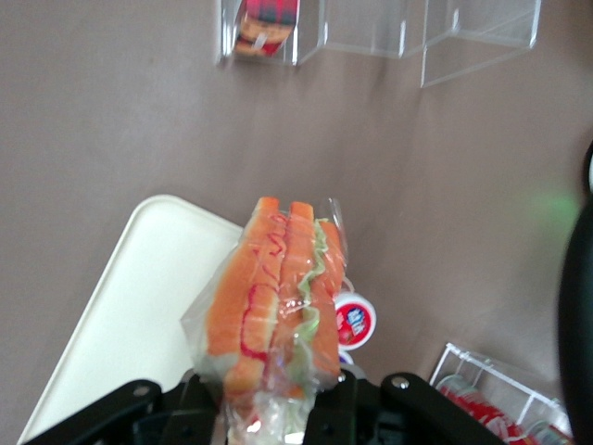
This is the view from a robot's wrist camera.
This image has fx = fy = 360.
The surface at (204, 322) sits 11.3 centimeters from the camera.
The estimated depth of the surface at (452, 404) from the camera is 9.4 centimeters.
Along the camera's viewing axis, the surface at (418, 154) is 43.2 centimeters out.
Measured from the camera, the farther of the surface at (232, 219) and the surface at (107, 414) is the surface at (232, 219).
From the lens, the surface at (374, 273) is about 44.2 centimeters away.
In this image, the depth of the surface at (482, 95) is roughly 44.3 centimeters.
